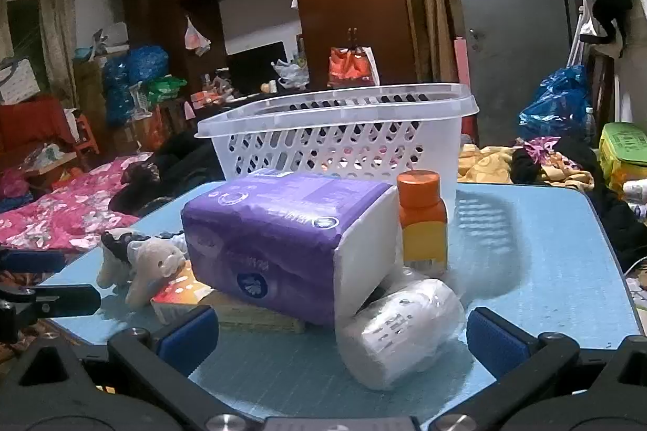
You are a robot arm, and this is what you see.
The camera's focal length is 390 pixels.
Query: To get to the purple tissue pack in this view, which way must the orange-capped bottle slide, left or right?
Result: Left.
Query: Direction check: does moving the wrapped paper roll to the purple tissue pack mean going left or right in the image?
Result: Left.
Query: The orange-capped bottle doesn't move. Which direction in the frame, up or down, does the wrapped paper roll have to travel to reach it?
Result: Up.
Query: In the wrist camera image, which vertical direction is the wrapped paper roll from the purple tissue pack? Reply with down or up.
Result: Down.
